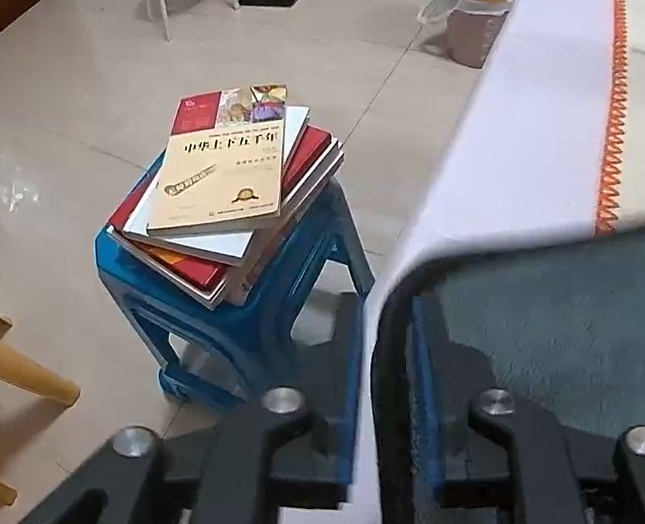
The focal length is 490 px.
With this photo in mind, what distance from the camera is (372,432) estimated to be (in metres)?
0.178

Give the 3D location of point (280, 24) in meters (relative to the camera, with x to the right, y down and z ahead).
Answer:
(-0.181, -0.905, 1.712)

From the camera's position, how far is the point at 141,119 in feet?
4.952

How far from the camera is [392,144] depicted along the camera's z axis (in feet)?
4.318

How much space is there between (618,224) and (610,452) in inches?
8.14

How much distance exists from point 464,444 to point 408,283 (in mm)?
154

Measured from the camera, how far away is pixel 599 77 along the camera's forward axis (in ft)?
0.971

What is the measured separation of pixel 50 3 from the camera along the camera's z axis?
2.236 metres

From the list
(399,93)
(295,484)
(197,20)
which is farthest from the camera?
(197,20)

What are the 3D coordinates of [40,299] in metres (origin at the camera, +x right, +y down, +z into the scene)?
(-0.778, 0.131, 1.178)

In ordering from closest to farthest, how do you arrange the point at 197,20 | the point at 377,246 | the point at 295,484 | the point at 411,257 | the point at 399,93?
1. the point at 295,484
2. the point at 411,257
3. the point at 377,246
4. the point at 399,93
5. the point at 197,20

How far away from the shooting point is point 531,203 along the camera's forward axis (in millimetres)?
248

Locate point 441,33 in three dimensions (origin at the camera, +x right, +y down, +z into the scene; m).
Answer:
(0.420, -0.819, 1.573)

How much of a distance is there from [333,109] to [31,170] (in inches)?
42.43

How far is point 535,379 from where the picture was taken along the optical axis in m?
0.191

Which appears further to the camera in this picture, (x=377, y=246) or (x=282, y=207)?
(x=377, y=246)

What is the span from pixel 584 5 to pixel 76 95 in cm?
182.1

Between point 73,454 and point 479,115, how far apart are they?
3.560ft

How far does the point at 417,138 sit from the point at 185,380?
898 mm

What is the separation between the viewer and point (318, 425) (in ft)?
0.274

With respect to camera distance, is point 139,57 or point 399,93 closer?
point 399,93

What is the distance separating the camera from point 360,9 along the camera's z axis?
1.710 metres

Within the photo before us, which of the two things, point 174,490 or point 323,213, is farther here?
point 323,213
